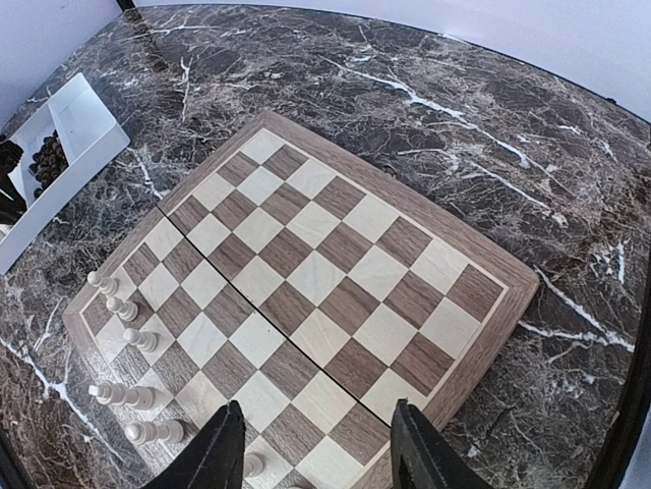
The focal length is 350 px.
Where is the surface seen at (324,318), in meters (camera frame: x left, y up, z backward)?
(-0.006, -0.048, -0.225)

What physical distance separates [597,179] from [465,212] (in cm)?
15.6

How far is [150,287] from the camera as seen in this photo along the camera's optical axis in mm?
258

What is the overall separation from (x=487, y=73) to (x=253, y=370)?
0.391 meters

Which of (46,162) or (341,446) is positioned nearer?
(341,446)

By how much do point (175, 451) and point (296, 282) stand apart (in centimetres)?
14.9

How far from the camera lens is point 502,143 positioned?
0.294 meters

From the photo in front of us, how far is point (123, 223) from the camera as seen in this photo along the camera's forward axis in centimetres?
32.8

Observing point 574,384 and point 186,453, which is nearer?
point 186,453

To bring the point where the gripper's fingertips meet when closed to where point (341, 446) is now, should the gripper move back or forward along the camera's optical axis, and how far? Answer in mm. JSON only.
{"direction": "forward", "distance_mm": 93}

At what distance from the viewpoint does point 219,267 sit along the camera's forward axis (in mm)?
255

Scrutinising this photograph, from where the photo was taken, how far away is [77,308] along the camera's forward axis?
26.3 cm

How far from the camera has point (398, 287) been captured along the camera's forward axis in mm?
226

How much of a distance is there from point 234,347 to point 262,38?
0.429 m

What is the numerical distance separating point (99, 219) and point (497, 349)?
1.303ft

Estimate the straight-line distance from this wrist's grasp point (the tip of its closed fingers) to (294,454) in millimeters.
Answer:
123

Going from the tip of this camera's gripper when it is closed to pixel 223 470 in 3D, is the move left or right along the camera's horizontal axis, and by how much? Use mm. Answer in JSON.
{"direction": "left", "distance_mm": 25}

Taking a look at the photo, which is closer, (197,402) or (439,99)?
(197,402)

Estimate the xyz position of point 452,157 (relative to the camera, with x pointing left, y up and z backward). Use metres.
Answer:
(-0.124, 0.080, -0.296)

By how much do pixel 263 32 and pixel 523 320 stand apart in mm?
495

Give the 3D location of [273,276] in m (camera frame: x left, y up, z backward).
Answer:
(0.030, -0.022, -0.244)

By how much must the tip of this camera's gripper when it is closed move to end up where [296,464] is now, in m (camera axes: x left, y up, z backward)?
(0.012, -0.082, -0.092)

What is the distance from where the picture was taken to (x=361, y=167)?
0.275 metres

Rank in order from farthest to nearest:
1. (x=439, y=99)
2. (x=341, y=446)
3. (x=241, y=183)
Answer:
(x=439, y=99) → (x=241, y=183) → (x=341, y=446)

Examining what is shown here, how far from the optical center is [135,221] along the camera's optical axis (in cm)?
32.6

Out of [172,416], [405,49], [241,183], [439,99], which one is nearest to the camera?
[172,416]

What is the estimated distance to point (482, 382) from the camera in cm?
21.0
